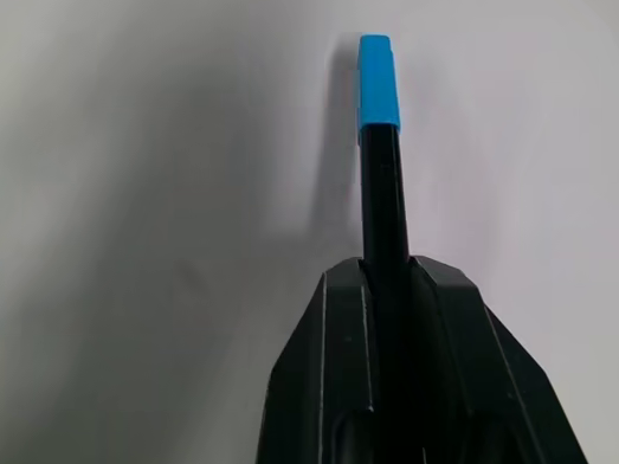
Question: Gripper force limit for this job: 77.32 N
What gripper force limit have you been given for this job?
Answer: The gripper force limit for this job is 77.32 N.

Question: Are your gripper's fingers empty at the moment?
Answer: No, they are holding something.

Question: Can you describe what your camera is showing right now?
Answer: My black gripper is holding a thin black stick-like object with a bright blue end over a plain, pale surface.

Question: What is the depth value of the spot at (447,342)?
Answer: 6.3 centimeters

